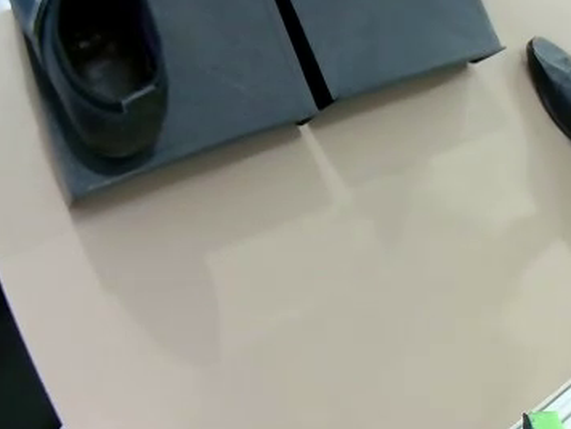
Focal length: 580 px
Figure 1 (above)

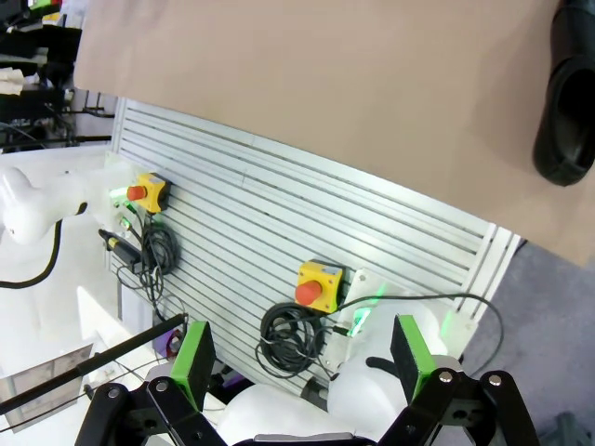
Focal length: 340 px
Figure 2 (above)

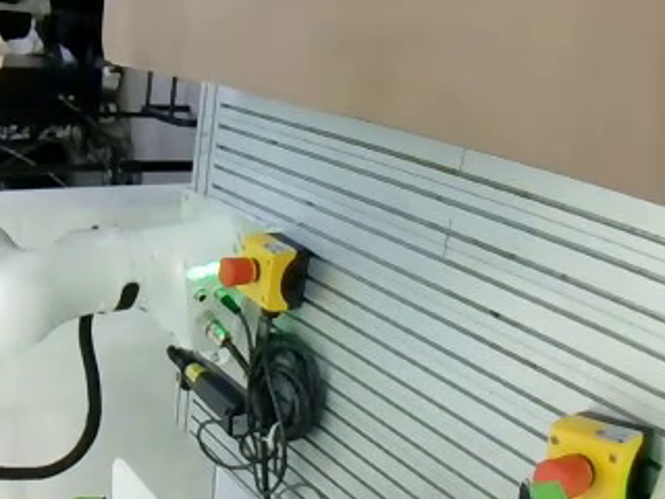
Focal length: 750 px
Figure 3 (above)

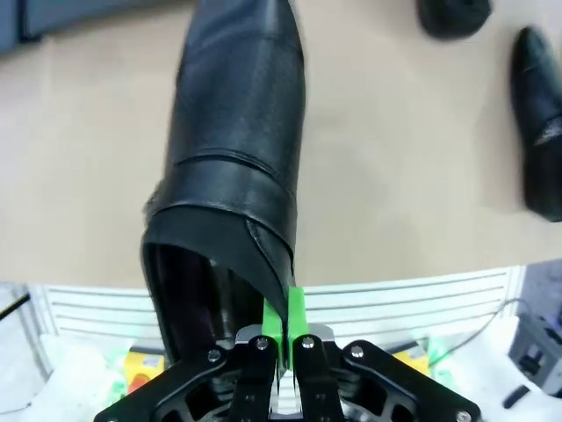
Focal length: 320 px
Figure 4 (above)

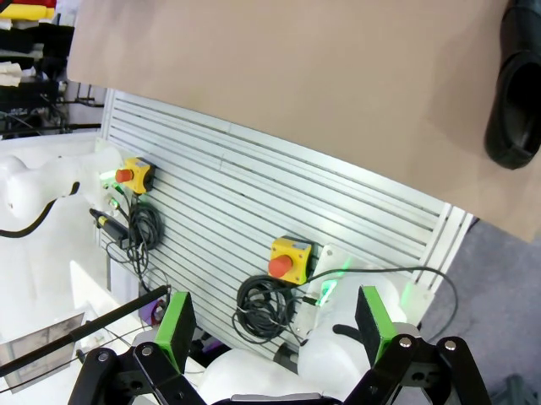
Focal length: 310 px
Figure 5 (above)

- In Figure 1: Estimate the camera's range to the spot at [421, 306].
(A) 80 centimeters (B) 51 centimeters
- (B)
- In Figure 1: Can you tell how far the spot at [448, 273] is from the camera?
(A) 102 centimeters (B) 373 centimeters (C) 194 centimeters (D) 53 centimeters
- (D)
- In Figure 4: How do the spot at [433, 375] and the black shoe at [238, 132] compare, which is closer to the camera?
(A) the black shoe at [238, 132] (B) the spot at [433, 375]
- (A)
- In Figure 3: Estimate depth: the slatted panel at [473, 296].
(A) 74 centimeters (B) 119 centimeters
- (A)
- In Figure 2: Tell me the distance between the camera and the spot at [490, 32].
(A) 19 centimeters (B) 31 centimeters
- (B)
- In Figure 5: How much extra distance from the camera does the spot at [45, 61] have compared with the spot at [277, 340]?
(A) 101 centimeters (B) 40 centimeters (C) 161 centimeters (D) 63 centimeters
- (C)
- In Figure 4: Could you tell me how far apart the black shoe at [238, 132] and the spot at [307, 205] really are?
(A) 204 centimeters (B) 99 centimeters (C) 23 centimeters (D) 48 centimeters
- (C)
